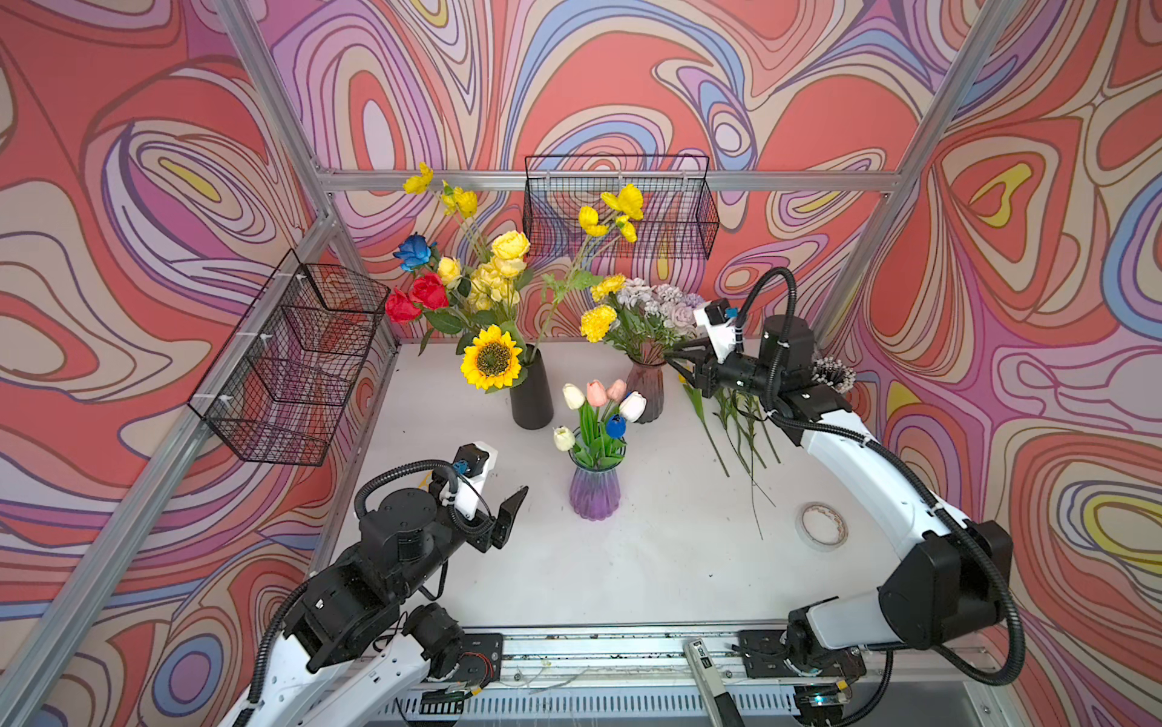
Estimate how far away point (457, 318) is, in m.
0.751
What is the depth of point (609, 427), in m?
0.682
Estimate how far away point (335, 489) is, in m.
0.993
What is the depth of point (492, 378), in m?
0.660
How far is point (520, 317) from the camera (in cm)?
121.0
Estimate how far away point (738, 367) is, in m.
0.673
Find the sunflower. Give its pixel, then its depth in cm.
(490, 363), 66.7 cm
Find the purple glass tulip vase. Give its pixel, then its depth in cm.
(594, 497), 96.5 cm
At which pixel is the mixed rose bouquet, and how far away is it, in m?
(442, 298), 0.694 m
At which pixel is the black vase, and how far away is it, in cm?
(529, 410), 103.2 cm
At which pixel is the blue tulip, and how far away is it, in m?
(617, 424), 0.672 m
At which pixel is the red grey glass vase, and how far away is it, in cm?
(644, 378), 97.0 cm
